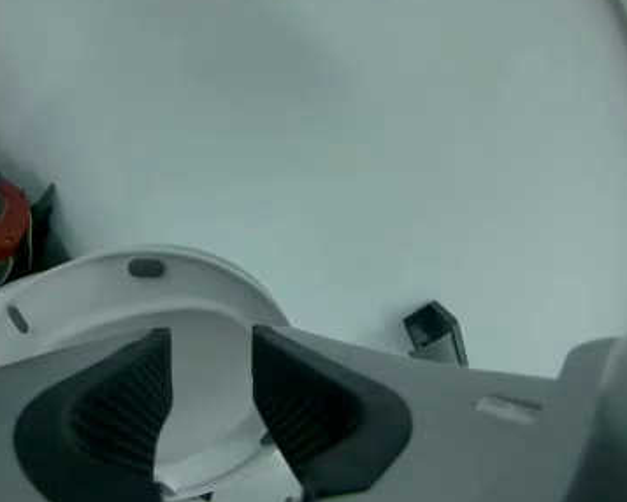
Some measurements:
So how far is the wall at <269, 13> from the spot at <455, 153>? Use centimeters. Close to 55.9 centimeters.
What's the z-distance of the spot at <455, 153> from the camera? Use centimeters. Maybe 64.4 centimeters.
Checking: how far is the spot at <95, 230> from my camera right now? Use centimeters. It's 51.9 centimeters away.
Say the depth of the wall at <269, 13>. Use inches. It's roughly 18.1 inches from the lens.
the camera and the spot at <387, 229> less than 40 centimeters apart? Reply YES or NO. NO
